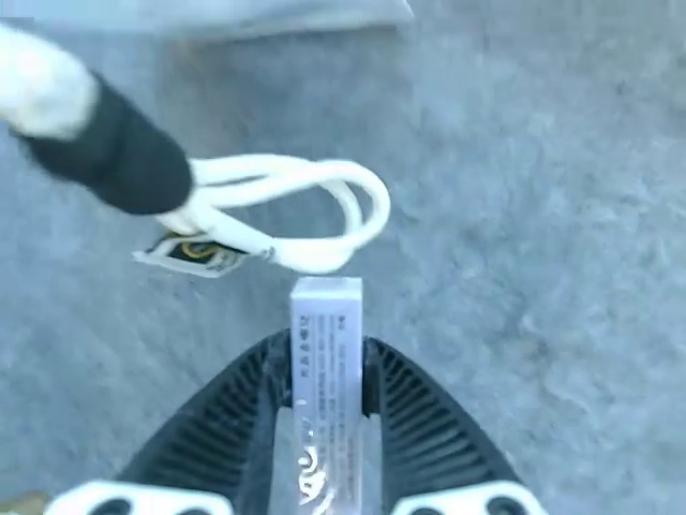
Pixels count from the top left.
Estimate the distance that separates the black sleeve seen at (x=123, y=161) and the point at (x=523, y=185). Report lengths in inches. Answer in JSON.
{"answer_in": 6.3}
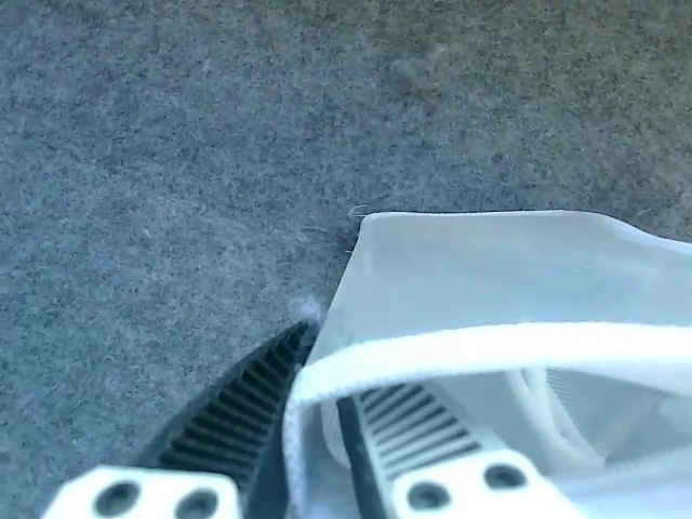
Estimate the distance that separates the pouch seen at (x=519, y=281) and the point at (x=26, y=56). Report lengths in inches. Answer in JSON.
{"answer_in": 12.7}
